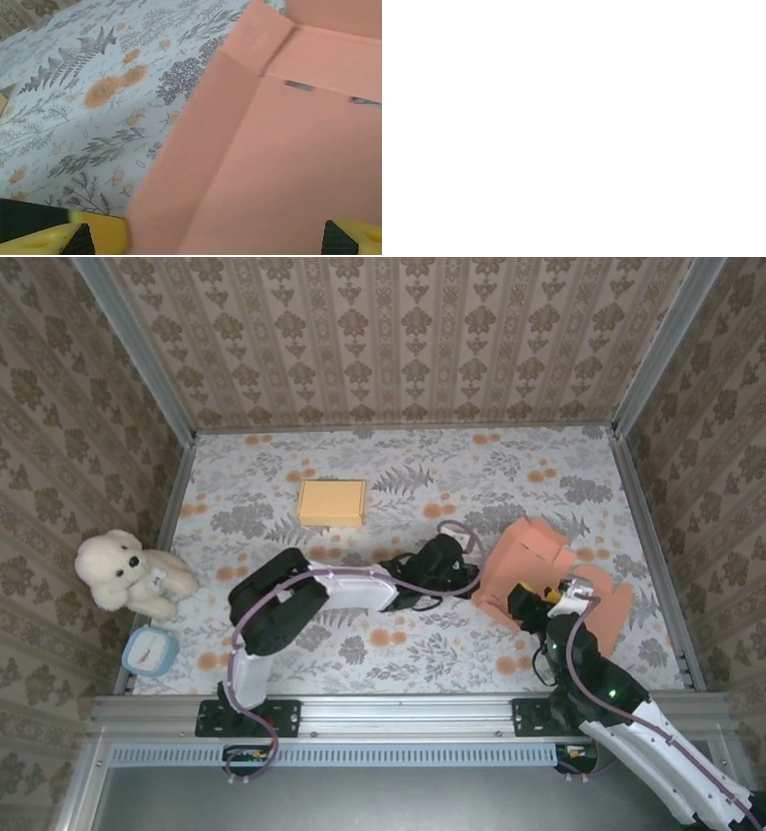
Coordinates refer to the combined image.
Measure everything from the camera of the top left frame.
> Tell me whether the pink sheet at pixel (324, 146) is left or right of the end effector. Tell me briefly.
Easy: right.
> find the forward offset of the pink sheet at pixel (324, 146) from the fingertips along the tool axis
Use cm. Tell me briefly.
Around 12.4 cm to go.
